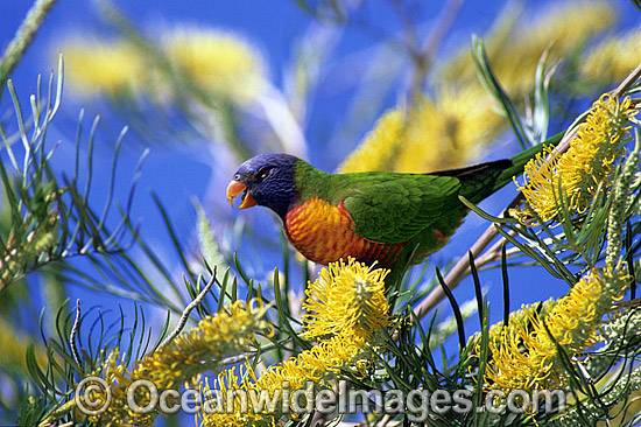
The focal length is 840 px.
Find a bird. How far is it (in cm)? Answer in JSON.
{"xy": [368, 205], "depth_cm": 60.3}
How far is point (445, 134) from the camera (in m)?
0.761
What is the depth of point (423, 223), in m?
0.610
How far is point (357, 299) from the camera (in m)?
0.404
